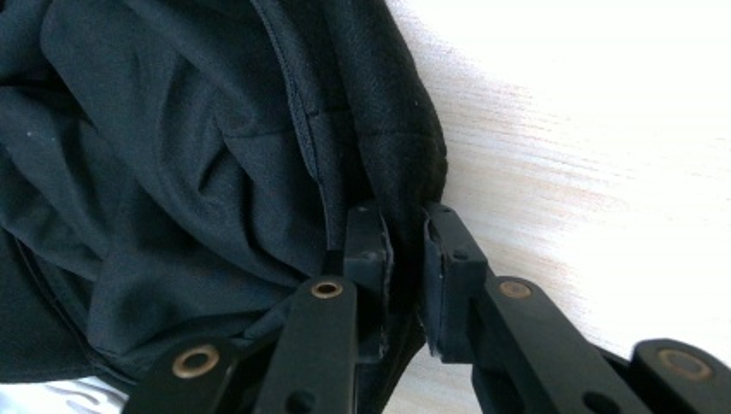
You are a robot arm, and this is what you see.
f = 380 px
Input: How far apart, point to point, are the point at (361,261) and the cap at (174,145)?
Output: 8.8 cm
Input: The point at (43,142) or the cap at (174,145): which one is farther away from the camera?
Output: The point at (43,142)
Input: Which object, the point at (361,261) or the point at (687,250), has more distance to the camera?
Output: The point at (687,250)
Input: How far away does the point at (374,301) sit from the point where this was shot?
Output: 7.6 cm
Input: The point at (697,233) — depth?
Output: 12.4 cm
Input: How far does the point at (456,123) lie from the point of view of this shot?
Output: 14.6 cm
